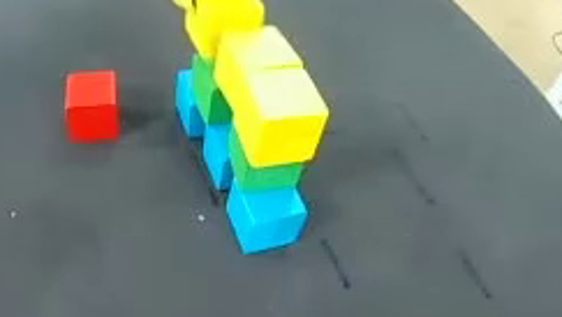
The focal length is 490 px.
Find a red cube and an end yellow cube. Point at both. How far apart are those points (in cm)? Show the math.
Red cube: at (93, 114), depth ≈ 27.4 cm
End yellow cube: at (248, 52), depth ≈ 21.3 cm
Difference across the image ≈ 8.7 cm
Depth difference = 27.4 - 21.3 = 6.1 cm
Distance = √(difference across the image² + depth difference²) = √(8.7² + 6.1²) = 10.6 cm
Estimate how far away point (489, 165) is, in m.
0.31
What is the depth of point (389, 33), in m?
0.39
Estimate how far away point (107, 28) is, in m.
0.35
